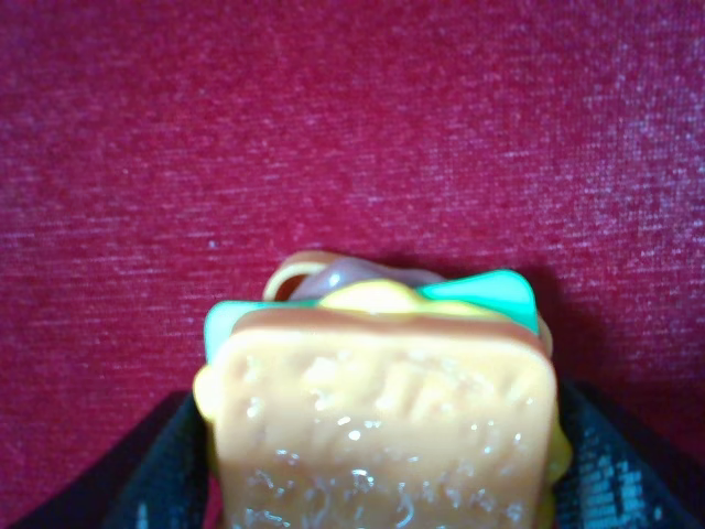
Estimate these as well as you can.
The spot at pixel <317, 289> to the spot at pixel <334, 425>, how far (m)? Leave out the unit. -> 0.022
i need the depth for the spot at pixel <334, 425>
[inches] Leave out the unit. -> 3.6
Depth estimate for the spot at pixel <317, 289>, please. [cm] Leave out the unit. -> 10.4
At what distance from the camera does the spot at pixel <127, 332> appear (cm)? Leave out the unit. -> 12.6
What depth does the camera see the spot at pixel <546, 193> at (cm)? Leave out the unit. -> 11.3
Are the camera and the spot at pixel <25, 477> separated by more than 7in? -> no
